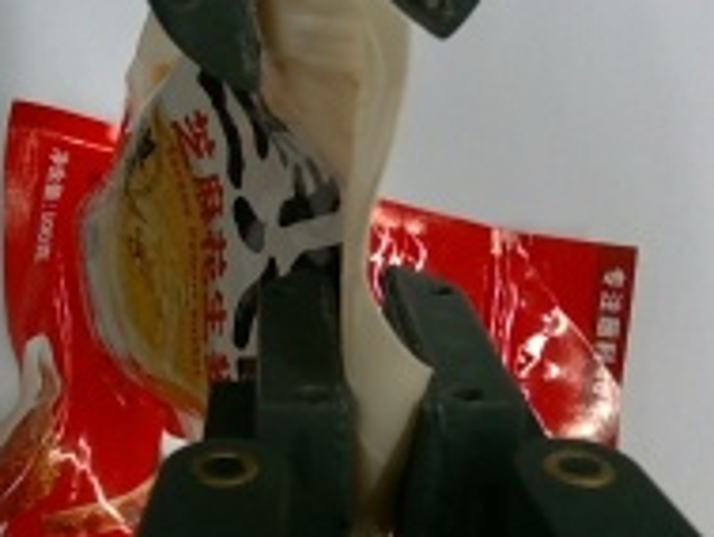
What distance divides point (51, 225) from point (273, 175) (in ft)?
0.568

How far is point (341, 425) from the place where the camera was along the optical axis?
0.072 m

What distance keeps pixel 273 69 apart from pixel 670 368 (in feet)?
0.947

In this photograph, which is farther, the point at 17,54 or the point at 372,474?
the point at 17,54

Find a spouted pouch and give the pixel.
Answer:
(232,266)

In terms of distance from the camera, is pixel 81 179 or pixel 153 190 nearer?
pixel 153 190

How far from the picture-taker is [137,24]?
0.284 metres

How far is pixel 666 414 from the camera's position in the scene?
0.326 m

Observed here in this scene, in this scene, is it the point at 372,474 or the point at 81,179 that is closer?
the point at 372,474

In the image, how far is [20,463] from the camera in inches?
8.91

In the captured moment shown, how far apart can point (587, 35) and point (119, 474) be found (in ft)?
0.825

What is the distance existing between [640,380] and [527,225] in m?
0.074

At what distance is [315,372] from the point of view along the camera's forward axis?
0.076 m

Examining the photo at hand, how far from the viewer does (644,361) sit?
32.7 centimetres

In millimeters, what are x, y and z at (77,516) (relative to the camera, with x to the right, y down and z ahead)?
(-81, 71, 229)

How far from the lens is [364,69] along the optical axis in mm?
78

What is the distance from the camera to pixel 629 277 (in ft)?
1.005

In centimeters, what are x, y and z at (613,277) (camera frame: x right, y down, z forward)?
(9.2, 0.4, 30.7)
